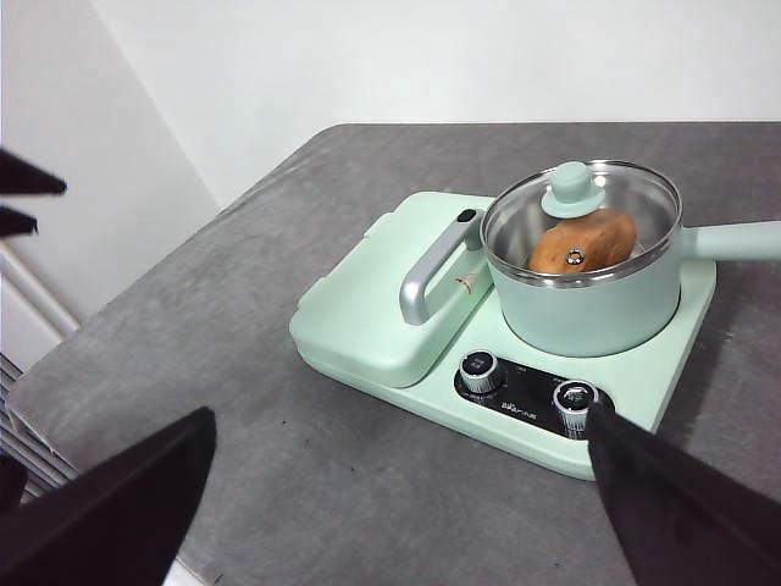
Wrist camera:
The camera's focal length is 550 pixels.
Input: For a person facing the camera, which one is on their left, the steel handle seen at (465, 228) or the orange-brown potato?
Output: the orange-brown potato
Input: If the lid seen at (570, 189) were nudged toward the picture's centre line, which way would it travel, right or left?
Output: left
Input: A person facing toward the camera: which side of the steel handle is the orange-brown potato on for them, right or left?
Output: left
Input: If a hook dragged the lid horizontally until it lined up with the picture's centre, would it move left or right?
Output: left
